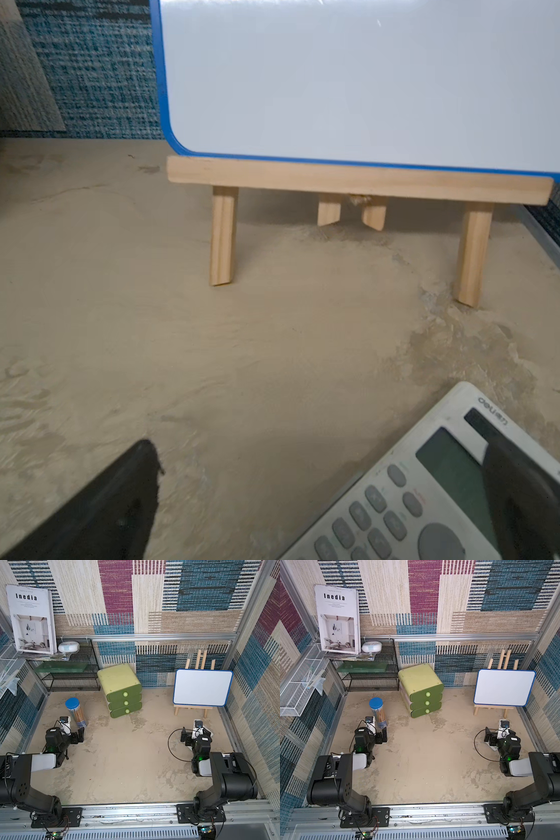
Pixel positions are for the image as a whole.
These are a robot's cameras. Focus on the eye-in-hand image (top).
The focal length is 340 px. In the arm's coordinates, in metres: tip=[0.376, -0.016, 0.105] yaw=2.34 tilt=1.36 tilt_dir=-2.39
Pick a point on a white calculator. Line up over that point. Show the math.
White calculator: at (410, 496)
Going straight down, the gripper lands at: (315, 543)
Error right in the image ≈ 0.042 m
Error up in the image ≈ 0.018 m
Image right, in the arm's axes = (cos(yaw), sin(yaw)) = (cos(2.34), sin(2.34)) = (-0.696, 0.718)
Image up, in the arm's axes = (-sin(yaw), cos(yaw)) = (-0.718, -0.696)
Move = error right × image right + error up × image up = 0.042 × (-0.696, 0.718) + 0.018 × (-0.718, -0.696) = (-0.042, 0.018) m
New position = tip + move = (0.376, -0.016) + (-0.042, 0.018) = (0.334, 0.002) m
Length of the move = √((-0.042)² + 0.018²) = 0.046 m
Lined up already (within 0.02 m)? 0.046 ≥ 0.02, so no
